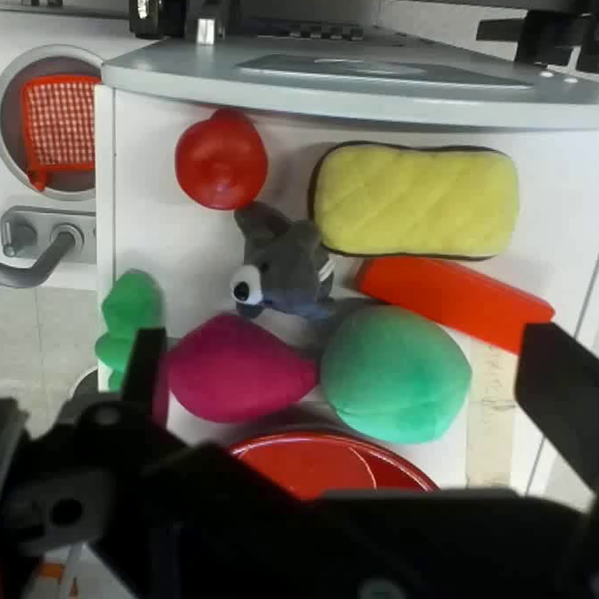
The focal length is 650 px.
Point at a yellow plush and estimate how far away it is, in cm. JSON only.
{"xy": [415, 200], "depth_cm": 26.4}
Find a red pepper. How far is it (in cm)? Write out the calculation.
Position in the image: (223, 159)
Edge pixels: (198, 122), (245, 206)
Size in the image = sqrt((245 - 198)**2 + (206 - 122)**2) = 96 px
Actual size ~ 4.0 cm
Depth = focal length * actual size / size in the image = 650 * 4.0 / 96 = 27.1 cm
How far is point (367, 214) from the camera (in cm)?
26.8
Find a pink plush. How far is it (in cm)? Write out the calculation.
Position in the image: (238, 369)
Edge pixels: (180, 340), (286, 407)
Size in the image = sqrt((286 - 180)**2 + (407 - 340)**2) = 125 px
Actual size ~ 6.2 cm
Depth = focal length * actual size / size in the image = 650 * 6.2 / 125 = 32.2 cm
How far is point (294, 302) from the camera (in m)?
0.282
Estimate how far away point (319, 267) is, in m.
0.275
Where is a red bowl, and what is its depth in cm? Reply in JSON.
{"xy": [331, 468], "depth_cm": 37.4}
